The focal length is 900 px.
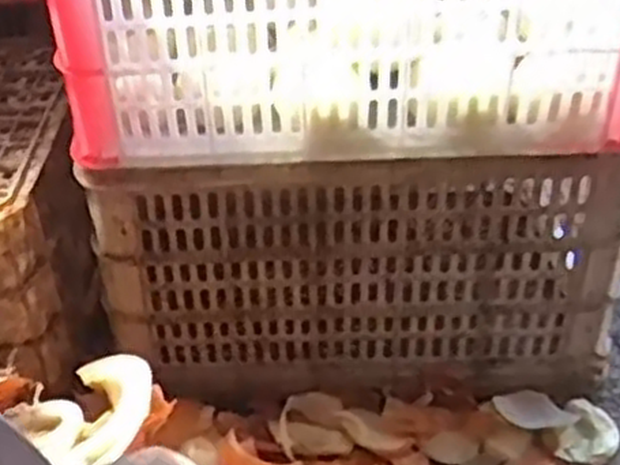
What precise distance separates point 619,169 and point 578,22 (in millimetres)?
154

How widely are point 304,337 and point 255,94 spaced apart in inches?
11.48

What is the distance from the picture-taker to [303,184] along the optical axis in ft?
2.650

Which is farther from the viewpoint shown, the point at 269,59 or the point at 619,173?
the point at 619,173

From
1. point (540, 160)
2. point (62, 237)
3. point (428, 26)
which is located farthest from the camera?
point (62, 237)

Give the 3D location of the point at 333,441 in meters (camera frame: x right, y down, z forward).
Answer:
(0.020, 0.201, 0.897)

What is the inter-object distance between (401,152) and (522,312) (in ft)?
0.815

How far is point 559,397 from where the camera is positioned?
1.004m

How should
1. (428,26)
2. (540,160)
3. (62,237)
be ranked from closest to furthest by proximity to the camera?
(428,26), (540,160), (62,237)

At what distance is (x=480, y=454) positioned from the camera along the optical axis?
93.4 cm

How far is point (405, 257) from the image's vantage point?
884 millimetres

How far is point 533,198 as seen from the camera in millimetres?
860

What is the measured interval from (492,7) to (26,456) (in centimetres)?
60.3

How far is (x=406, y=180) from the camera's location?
815 millimetres

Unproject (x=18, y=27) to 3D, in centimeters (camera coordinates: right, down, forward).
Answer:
(-37.7, -26.5, 111.1)

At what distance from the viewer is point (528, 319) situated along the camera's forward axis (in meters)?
0.950

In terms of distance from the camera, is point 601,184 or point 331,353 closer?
point 601,184

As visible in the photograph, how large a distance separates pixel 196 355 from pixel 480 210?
0.320 meters

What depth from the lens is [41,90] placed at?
0.927 m

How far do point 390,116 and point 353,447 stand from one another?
0.330 meters

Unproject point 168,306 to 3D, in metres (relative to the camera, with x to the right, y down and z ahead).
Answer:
(-0.143, 0.074, 0.898)

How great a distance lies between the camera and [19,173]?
0.807 metres

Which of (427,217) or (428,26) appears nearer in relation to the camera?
(428,26)
